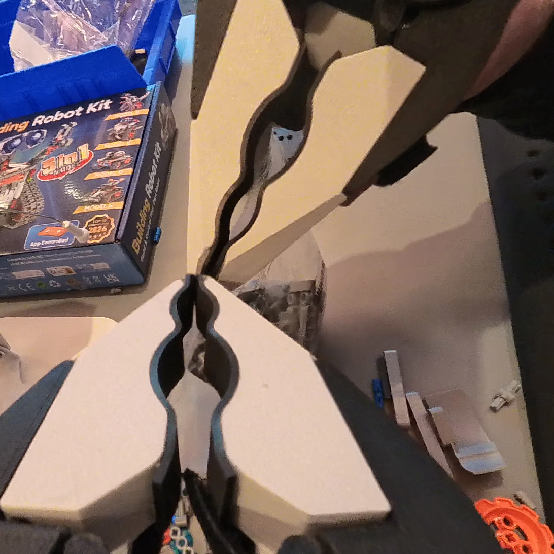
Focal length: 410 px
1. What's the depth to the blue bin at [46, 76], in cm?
44.2 cm
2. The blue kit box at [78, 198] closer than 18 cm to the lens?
no
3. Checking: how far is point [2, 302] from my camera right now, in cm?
38.1 cm
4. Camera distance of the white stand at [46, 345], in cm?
34.0 cm
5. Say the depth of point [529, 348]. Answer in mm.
291 mm
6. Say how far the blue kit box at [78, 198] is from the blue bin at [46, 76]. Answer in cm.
18.3 cm
